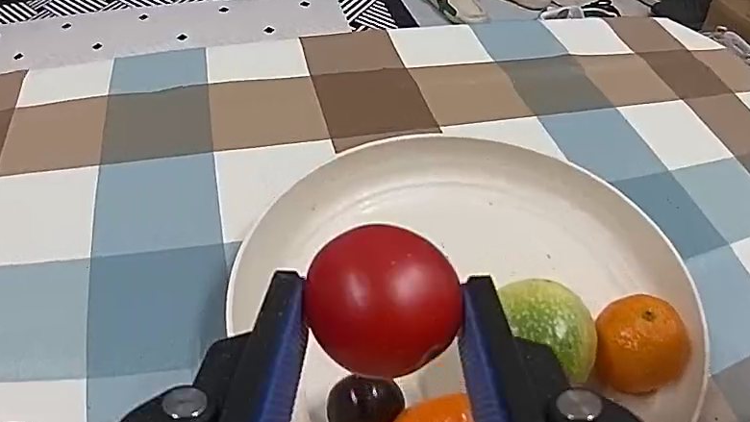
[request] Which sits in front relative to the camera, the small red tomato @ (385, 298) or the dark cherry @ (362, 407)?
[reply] The small red tomato
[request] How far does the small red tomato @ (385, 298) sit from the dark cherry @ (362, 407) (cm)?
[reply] 10.1 centimetres
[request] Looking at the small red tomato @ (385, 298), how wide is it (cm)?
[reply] 3.1 centimetres
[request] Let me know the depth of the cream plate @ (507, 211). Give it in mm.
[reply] 298 millimetres
